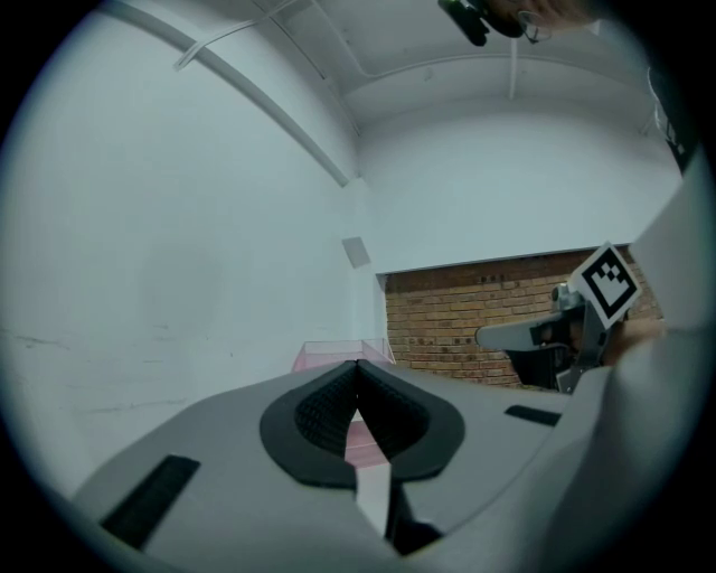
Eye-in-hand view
the spot at pixel (288,339) further than 140 centimetres from cam
(yes/no) No.
the organizer located at (332,356) further than 20 centimetres from cam
(yes/no) Yes.
the spot at pixel (333,147) further than 70 centimetres from cam
(yes/no) Yes.
the spot at pixel (464,310) further than 80 centimetres from cam
(yes/no) Yes.
the spot at pixel (367,326) further than 210 centimetres from cam
(yes/no) No.
the spot at pixel (319,298) further than 140 centimetres from cam
(yes/no) No.
